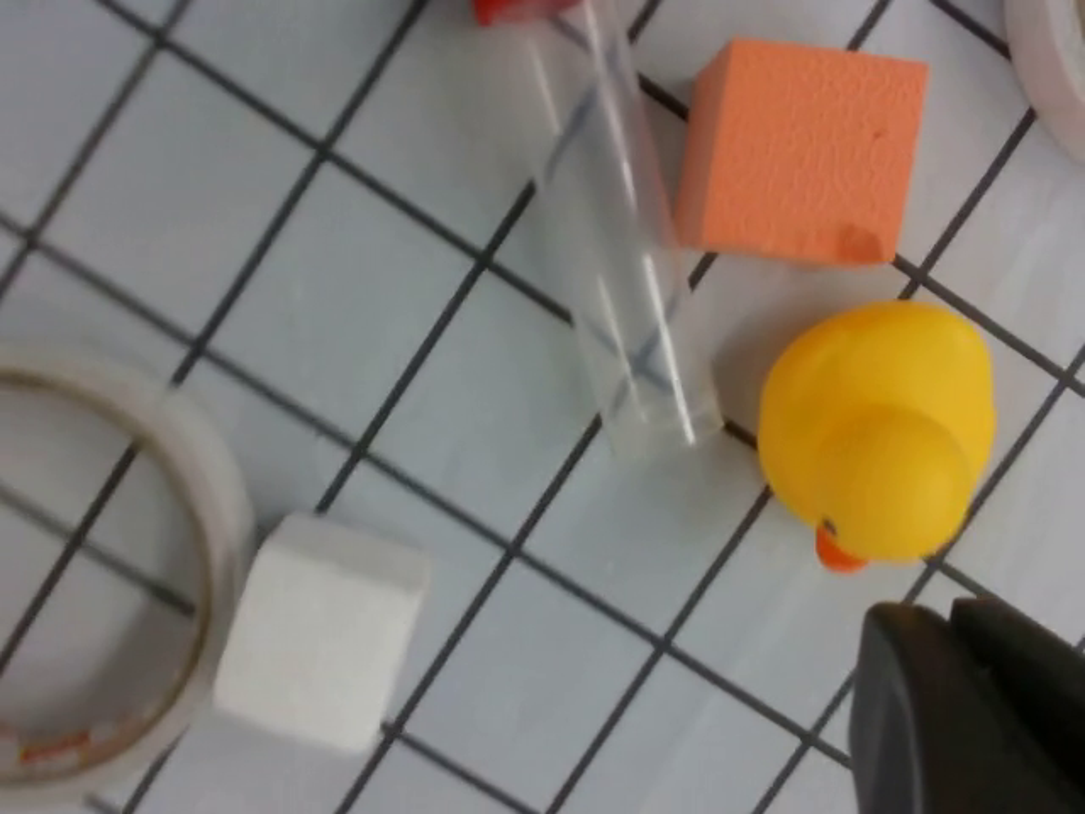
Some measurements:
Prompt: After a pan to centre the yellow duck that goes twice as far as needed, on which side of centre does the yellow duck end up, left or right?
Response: left

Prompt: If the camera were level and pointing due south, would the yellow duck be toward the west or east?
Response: west

